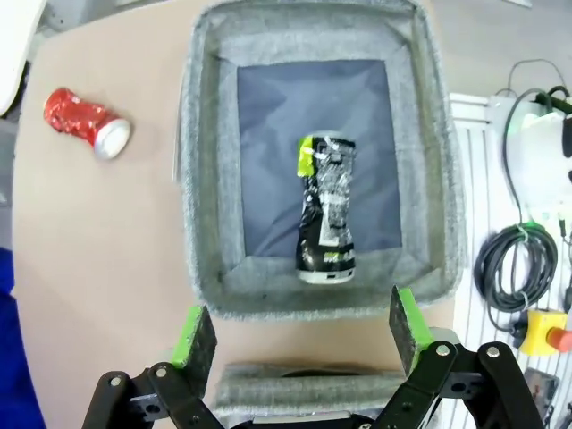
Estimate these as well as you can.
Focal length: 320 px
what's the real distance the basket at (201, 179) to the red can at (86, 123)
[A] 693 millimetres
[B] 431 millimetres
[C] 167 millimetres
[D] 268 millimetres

[C] 167 millimetres

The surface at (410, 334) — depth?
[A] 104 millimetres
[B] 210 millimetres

[A] 104 millimetres

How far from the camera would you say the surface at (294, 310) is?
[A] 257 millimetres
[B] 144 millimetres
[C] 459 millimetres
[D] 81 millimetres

[A] 257 millimetres

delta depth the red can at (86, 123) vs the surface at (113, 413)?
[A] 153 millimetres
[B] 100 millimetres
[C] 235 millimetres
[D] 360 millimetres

[C] 235 millimetres

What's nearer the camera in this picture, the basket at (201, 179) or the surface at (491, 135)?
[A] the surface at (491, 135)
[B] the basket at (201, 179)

[B] the basket at (201, 179)

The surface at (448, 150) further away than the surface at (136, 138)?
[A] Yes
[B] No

[B] No

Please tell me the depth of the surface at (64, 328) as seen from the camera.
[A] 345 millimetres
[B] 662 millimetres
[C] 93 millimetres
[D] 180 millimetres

[A] 345 millimetres

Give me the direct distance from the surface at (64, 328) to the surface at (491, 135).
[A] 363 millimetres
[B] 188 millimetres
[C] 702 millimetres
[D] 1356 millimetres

[C] 702 millimetres

